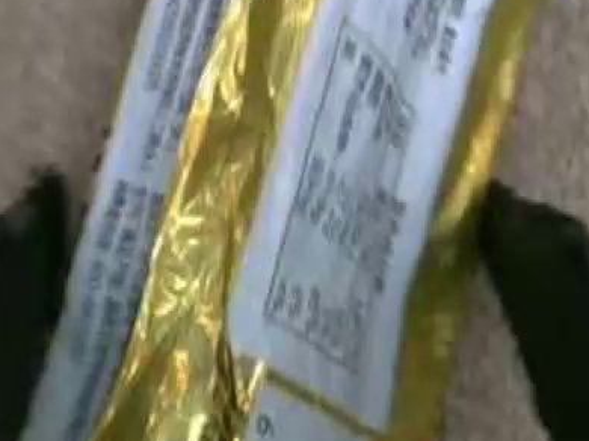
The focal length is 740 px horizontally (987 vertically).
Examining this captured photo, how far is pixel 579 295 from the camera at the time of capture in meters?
0.108

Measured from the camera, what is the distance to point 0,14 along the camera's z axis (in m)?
0.129

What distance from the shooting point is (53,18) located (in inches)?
5.16

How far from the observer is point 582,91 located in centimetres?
14.4
